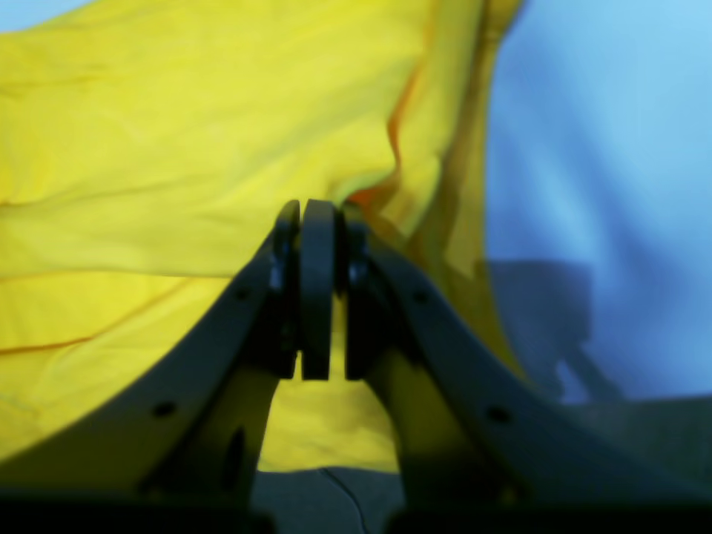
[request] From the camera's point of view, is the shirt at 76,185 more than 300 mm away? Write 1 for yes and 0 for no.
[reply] 0
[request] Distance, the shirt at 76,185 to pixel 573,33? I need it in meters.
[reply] 0.213 m
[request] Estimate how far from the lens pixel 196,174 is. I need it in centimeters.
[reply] 17.1 cm
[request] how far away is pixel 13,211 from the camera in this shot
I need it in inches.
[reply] 7.1 in
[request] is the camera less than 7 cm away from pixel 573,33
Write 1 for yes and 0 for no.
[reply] 0
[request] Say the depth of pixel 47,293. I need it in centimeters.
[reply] 18.5 cm
